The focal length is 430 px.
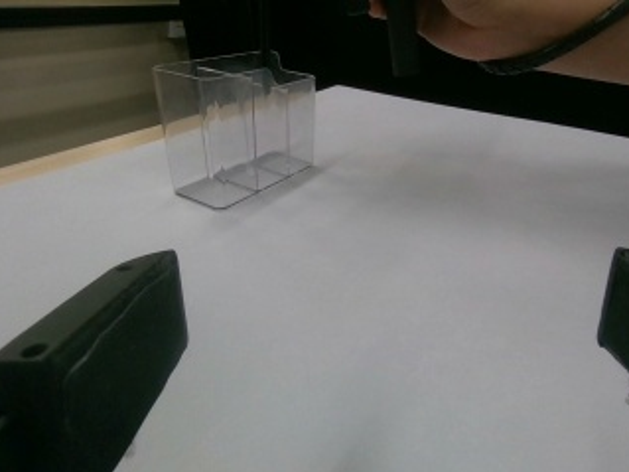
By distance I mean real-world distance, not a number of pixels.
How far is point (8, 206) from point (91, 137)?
140.4 cm

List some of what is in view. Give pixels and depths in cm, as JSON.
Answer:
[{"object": "box", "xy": [237, 123], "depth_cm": 32.5}]

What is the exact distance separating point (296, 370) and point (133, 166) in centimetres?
28.9

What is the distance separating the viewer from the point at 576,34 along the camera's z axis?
27.8cm

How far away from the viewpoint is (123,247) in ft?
0.974

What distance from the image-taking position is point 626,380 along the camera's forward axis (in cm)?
20.2

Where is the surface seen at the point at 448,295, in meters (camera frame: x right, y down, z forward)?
(0.083, 0.037, 0.259)

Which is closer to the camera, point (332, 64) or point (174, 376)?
point (174, 376)

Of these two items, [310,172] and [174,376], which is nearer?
[174,376]

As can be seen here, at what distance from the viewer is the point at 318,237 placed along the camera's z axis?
1.025 ft

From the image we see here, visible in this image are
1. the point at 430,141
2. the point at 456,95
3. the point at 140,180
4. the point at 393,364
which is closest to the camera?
the point at 393,364

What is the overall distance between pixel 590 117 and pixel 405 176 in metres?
0.519

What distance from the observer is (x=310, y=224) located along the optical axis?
1.078 ft

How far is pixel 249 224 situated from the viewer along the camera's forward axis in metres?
0.326

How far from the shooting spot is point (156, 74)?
0.316 m

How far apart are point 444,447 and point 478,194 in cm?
26.2

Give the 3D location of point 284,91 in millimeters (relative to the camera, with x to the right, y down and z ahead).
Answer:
(-24, -118, 353)

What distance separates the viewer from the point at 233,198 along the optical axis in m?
0.349
